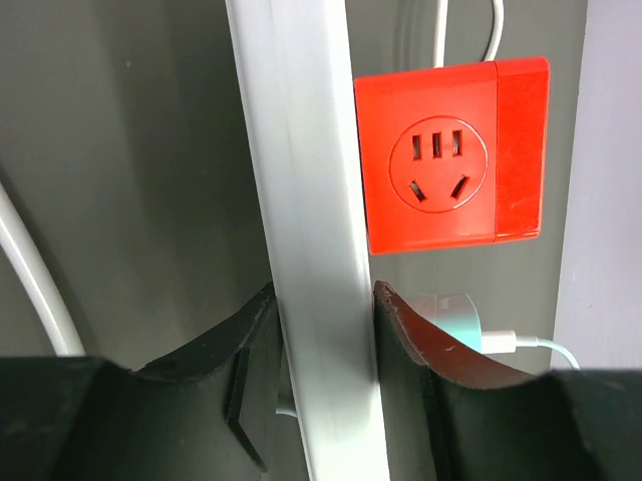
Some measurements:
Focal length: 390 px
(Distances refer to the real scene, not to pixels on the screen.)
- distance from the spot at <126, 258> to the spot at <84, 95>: 5.3 cm
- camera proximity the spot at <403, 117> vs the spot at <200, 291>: the spot at <403, 117>
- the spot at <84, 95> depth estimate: 12.0 cm
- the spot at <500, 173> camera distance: 12.5 cm
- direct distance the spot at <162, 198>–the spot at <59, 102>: 4.2 cm
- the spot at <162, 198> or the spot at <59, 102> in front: the spot at <59, 102>
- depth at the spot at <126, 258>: 13.5 cm
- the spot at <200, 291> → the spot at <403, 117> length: 10.1 cm
